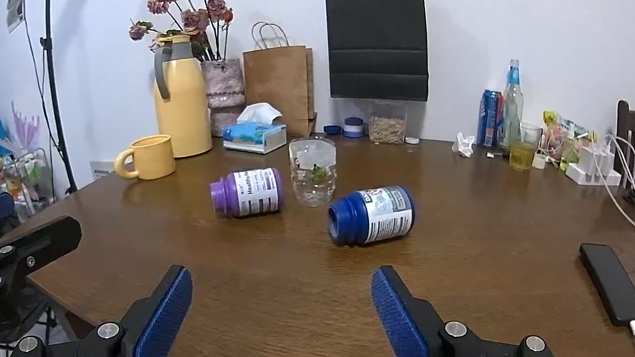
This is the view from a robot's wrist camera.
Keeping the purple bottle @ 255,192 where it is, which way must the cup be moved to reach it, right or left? Right.
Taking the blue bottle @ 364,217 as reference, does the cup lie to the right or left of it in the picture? Left.
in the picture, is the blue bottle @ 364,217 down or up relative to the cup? Down.
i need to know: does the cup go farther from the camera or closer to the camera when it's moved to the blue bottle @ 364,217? Closer.
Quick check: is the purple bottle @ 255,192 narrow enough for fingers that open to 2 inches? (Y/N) N.
